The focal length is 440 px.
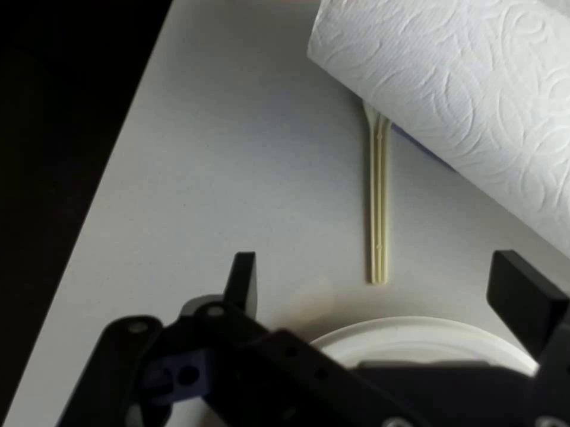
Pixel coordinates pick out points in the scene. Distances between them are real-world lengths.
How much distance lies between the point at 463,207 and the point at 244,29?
0.161 metres

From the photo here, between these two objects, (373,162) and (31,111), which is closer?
(373,162)

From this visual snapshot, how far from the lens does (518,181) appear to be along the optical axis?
8.05 inches

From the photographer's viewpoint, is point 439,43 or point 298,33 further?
point 298,33

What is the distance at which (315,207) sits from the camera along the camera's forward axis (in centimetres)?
25.4

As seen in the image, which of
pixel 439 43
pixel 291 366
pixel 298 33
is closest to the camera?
pixel 291 366

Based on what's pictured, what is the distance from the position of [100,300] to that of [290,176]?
5.29 inches

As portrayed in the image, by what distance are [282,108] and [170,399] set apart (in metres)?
0.175

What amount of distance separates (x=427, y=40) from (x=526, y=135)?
0.210 feet

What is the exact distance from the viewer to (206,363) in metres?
0.115

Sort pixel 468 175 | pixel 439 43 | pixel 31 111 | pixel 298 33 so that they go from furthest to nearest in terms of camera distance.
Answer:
pixel 31 111, pixel 298 33, pixel 468 175, pixel 439 43

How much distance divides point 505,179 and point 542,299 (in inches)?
3.74

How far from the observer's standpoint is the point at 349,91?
247 millimetres

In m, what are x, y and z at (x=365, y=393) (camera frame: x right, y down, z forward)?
(0.014, 0.032, 0.076)

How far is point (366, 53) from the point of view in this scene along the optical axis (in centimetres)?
18.4

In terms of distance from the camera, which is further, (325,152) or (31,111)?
(31,111)

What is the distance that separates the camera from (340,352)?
0.242 metres

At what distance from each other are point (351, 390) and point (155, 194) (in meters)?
0.201

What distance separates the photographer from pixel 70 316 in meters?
0.262

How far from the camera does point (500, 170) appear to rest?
0.668 ft

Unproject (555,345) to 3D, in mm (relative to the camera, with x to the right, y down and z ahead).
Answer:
(58, 28, 92)

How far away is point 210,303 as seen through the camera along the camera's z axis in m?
0.117

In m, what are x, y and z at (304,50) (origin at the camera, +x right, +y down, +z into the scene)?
(0.011, -0.092, 0.245)
